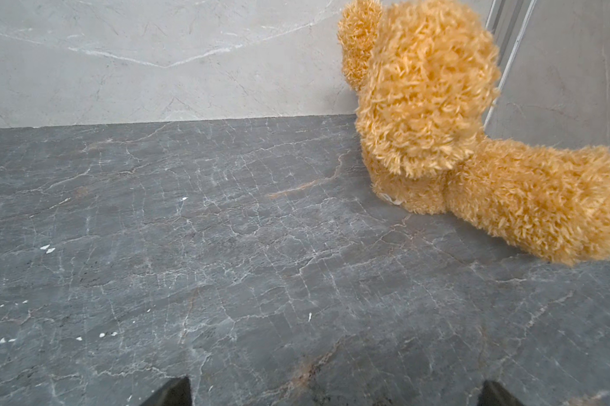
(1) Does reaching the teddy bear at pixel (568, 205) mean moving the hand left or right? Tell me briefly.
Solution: Should be right.
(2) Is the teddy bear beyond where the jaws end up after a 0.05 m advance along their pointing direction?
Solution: Yes
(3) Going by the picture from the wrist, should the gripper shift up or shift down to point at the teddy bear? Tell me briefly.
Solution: Go up to aim at the teddy bear.
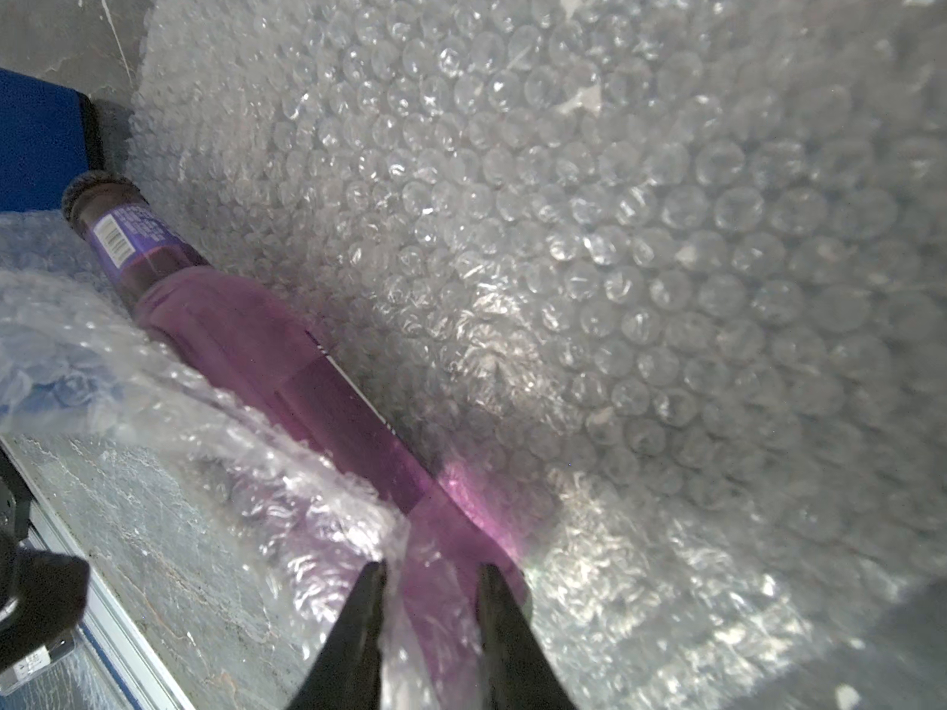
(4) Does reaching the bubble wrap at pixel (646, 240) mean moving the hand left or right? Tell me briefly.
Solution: Should be right.
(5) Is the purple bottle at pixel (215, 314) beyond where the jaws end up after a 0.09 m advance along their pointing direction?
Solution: No
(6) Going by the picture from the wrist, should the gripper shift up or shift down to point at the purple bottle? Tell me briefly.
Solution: Go up to aim at the purple bottle.
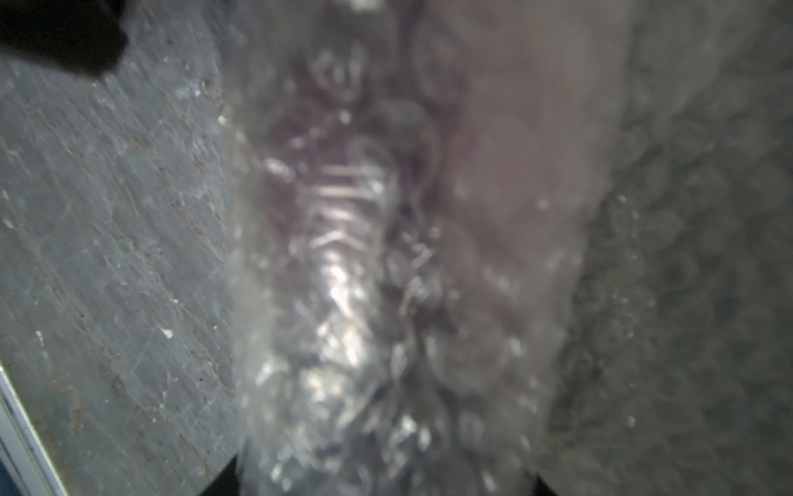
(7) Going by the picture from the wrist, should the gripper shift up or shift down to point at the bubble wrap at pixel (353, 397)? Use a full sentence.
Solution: Go up to aim at the bubble wrap at pixel (353, 397).
